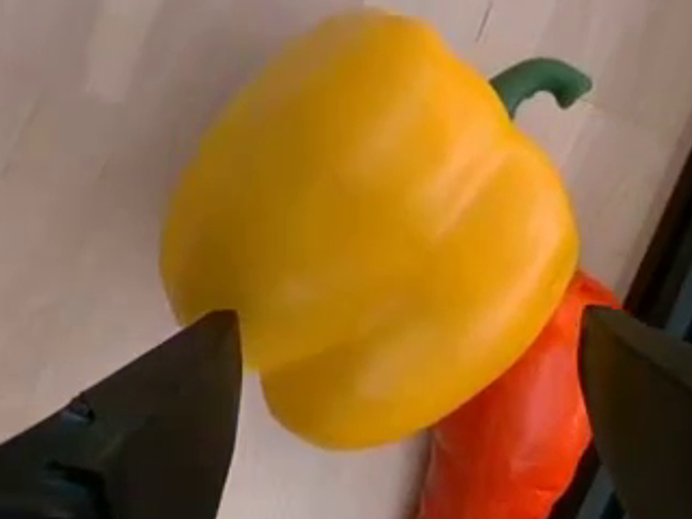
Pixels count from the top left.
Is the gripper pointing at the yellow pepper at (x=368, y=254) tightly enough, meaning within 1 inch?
yes
